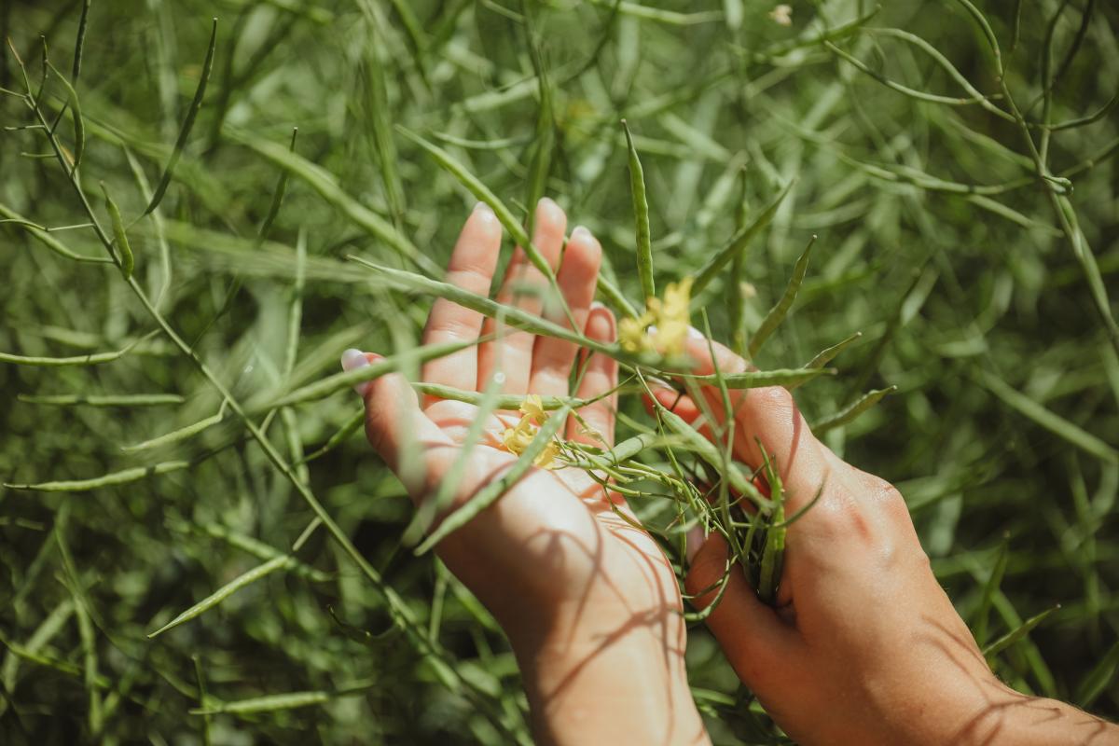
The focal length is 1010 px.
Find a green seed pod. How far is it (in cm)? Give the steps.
Location: (118, 235)
Opposite edges: (103, 181), (130, 276)
Size in pixels = √((130 - 103)² + (276 - 181)²) = 99 px
True size ≈ 3.8 cm
Depth = focal length · true size / size in pixels = 1010 · 3.8 / 99 = 38.8 cm
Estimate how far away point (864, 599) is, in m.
0.43
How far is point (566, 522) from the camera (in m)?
0.41
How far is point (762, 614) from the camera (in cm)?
45.2
